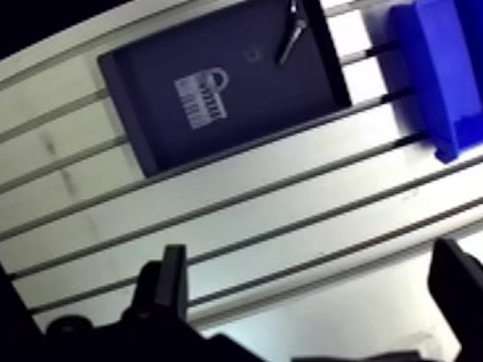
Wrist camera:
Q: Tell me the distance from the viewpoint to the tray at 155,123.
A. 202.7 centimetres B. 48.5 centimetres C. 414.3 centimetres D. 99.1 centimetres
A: B
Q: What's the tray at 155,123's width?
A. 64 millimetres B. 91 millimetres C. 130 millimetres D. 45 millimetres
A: C
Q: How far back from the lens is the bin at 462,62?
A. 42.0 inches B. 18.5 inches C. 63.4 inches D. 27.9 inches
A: B
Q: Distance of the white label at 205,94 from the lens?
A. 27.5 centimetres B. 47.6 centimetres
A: B
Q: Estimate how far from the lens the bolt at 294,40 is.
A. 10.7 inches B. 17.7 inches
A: B
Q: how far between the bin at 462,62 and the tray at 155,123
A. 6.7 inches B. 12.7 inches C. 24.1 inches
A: B
